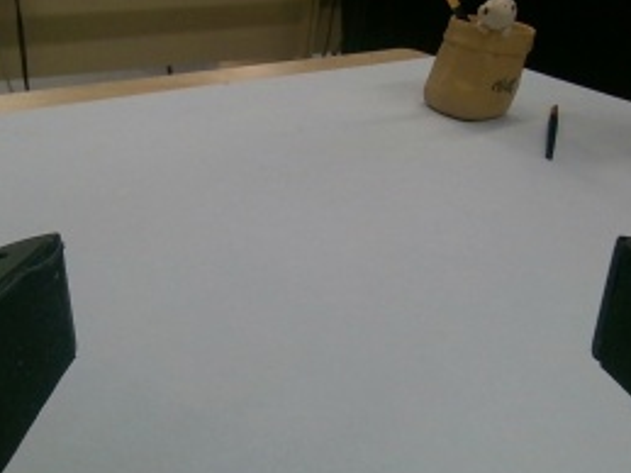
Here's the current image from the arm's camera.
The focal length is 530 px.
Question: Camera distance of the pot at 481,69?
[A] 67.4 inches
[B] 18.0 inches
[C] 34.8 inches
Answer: [B] 18.0 inches

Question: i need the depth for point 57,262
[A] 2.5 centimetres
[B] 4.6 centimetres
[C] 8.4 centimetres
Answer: [C] 8.4 centimetres

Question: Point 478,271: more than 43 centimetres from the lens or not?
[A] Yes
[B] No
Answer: [B] No

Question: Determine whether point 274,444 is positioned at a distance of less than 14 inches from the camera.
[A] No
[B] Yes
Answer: [B] Yes

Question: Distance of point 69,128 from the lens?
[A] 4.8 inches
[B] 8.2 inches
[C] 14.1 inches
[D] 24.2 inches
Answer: [C] 14.1 inches

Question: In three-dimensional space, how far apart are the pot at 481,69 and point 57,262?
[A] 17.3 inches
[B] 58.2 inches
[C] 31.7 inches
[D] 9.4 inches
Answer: [A] 17.3 inches

